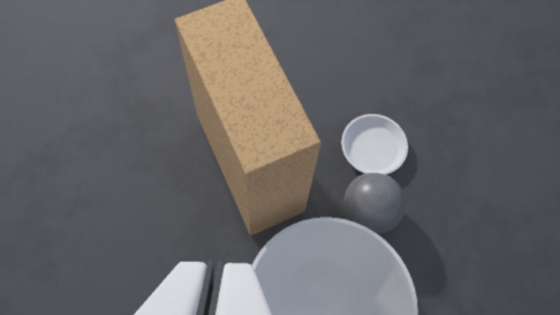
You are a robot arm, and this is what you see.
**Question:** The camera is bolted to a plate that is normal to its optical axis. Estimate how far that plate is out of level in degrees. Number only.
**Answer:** 21

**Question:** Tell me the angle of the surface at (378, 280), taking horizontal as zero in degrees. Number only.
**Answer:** 48

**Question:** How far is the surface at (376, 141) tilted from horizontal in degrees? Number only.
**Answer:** 0

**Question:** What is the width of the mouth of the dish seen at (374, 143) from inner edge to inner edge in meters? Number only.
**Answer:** 0.062

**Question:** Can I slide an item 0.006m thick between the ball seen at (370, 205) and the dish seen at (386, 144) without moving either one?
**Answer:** Yes

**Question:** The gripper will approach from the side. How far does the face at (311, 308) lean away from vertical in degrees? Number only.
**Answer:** 90

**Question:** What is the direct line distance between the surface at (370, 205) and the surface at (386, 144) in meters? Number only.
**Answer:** 0.099

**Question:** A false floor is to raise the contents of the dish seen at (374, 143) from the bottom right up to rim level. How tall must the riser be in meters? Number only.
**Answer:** 0.009

